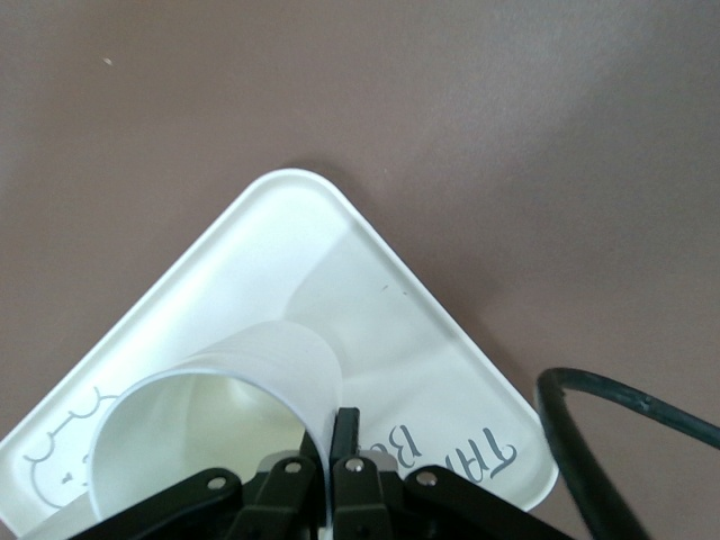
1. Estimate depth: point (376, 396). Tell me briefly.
Approximately 239 millimetres.
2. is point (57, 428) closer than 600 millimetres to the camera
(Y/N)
Y
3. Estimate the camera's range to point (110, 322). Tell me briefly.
261 millimetres, roughly.
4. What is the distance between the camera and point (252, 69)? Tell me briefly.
Close to 224 millimetres.
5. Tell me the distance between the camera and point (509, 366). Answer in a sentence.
The camera is 229 millimetres from point (509, 366).
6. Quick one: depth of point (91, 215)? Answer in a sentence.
I'd say 252 millimetres.
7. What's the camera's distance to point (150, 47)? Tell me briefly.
Close to 231 millimetres.
